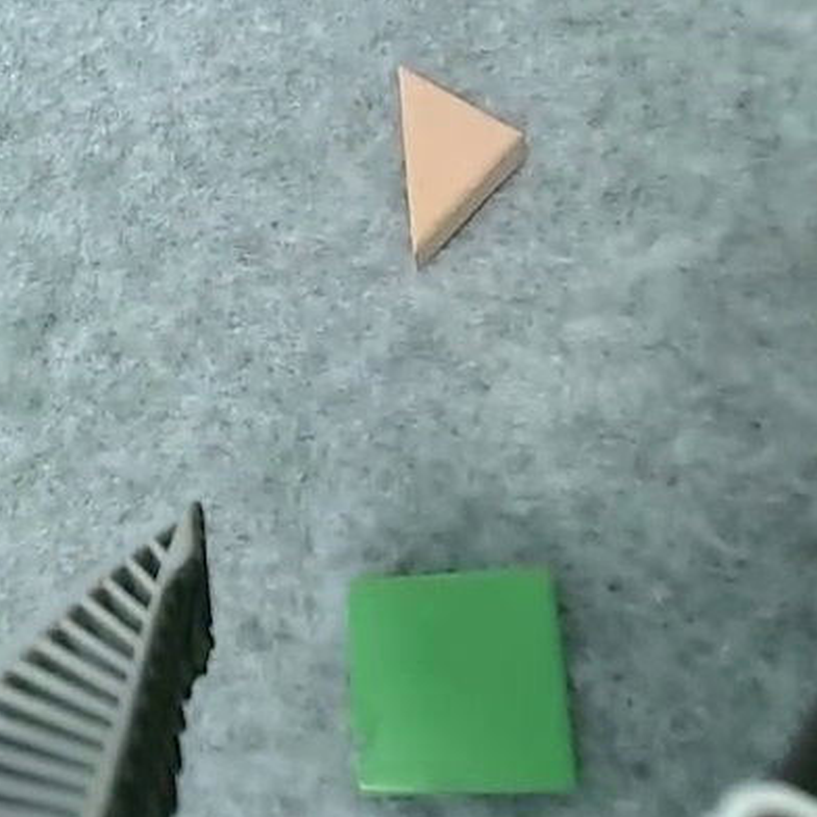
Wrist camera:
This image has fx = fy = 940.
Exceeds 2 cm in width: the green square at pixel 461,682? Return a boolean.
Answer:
true
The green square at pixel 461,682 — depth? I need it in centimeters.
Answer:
approximately 15.4 cm
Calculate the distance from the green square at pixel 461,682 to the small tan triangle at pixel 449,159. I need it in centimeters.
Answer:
approximately 10.2 cm
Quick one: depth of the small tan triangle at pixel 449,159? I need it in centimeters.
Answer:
approximately 19.0 cm
